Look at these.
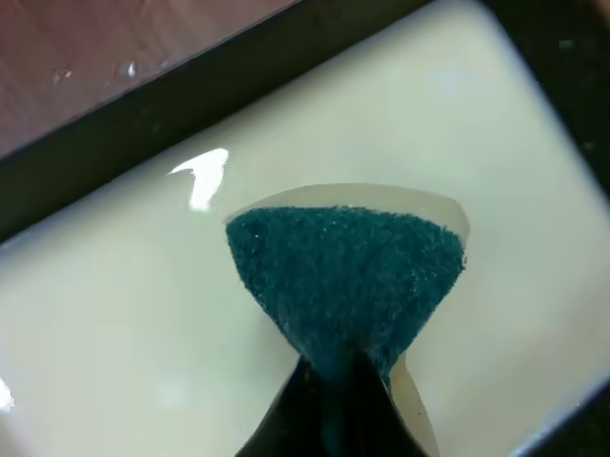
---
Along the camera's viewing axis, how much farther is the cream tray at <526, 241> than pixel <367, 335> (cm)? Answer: Approximately 8.5 cm.
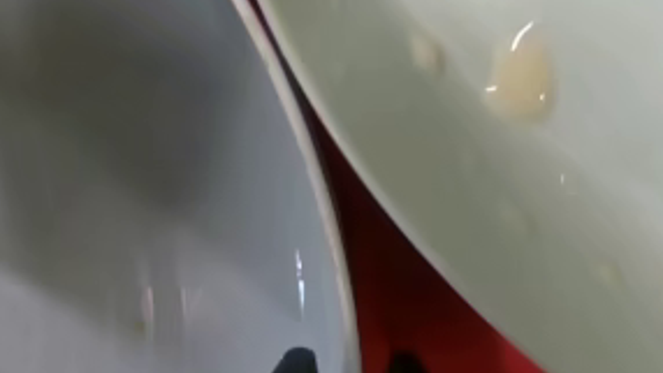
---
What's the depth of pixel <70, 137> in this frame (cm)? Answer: Roughly 11.2 cm from the viewpoint.
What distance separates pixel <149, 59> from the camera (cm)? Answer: It's roughly 10.3 cm from the lens.
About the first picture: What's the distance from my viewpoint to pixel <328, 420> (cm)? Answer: It's about 7.6 cm away.
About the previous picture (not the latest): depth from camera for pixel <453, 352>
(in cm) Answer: Its depth is about 15.9 cm.
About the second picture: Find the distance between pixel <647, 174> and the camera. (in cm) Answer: I'd say 8.7 cm.
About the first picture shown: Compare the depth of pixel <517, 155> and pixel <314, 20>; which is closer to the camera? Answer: Pixel <314, 20> is closer.
